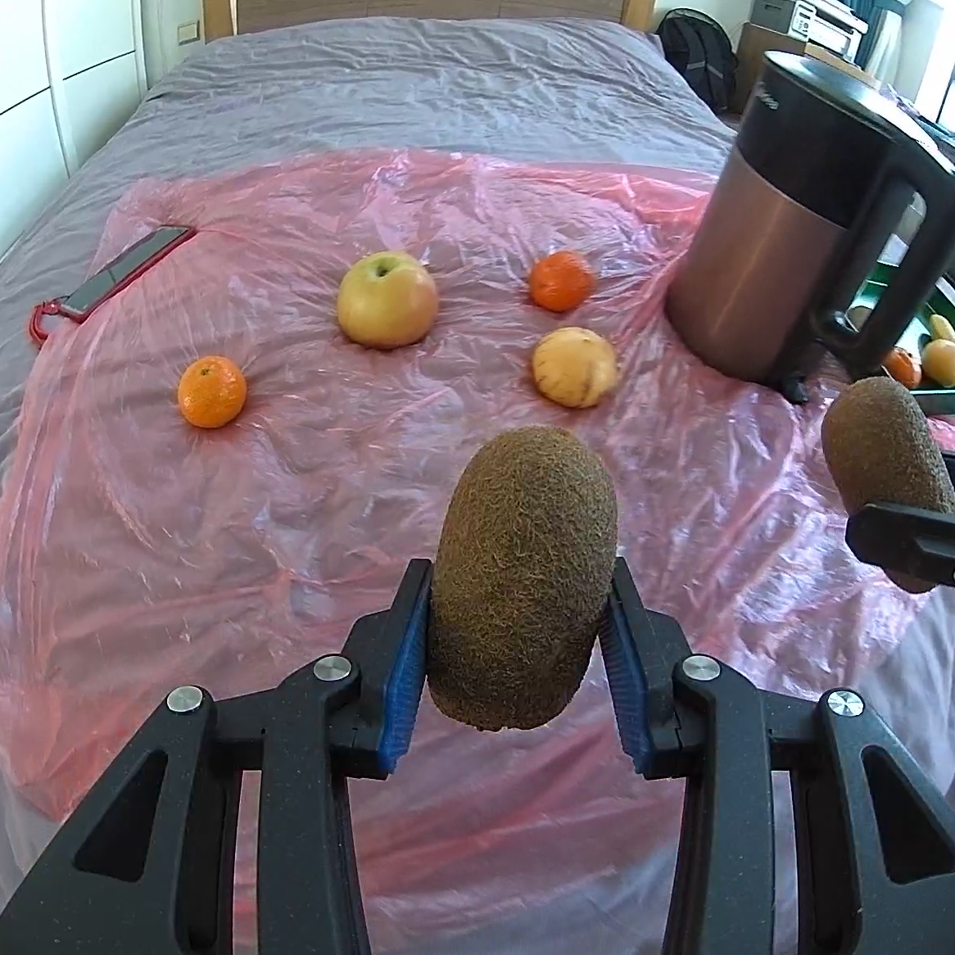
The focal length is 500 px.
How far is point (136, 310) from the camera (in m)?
0.315
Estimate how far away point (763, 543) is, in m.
0.246
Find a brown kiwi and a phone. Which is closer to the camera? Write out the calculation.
Brown kiwi: at (522, 628), depth ≈ 9.2 cm
Phone: at (129, 272), depth ≈ 37.0 cm
Compare the depths: 9.2 < 37.0
Answer: brown kiwi
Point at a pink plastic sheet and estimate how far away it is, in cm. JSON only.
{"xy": [264, 513], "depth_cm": 23.4}
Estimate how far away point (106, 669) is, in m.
0.167
